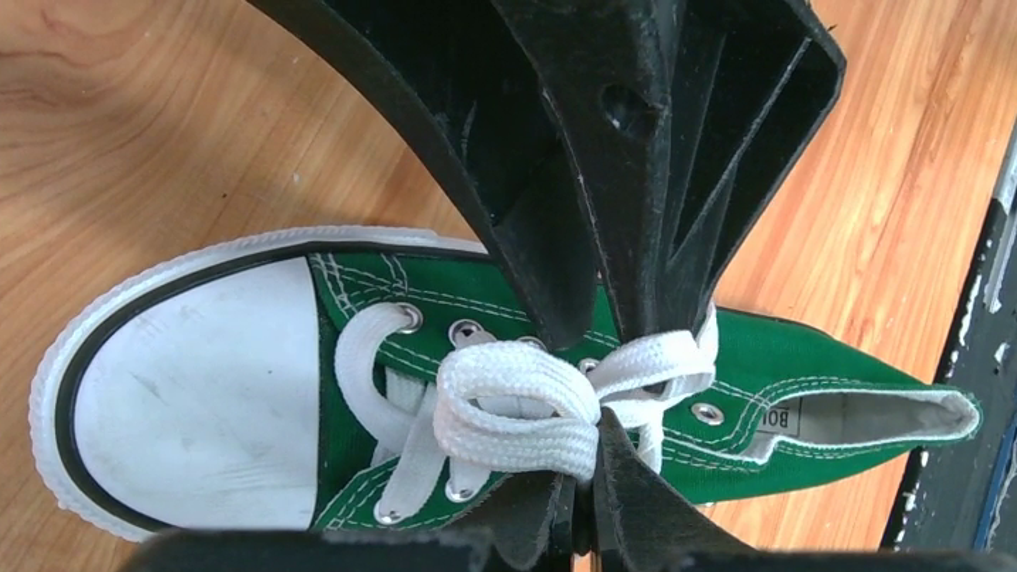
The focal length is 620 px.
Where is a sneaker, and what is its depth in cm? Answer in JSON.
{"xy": [311, 382], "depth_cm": 14.5}
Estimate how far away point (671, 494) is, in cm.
9.4
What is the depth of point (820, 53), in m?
0.115
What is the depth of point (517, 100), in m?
0.121
